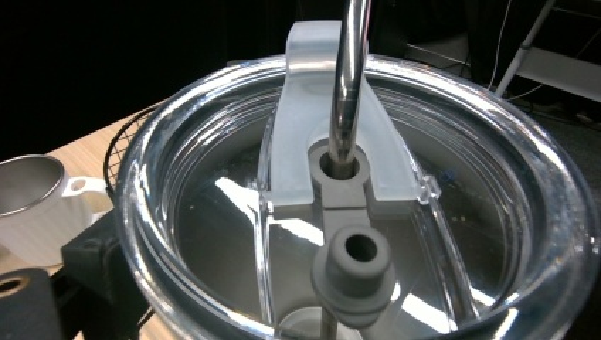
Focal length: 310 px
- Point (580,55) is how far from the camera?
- It's roughly 1.48 metres from the lens.
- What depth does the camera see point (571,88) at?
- About 1.47 metres.
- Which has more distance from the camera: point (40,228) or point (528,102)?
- The farther one is point (528,102).
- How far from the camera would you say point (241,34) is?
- It's about 1.49 metres away.
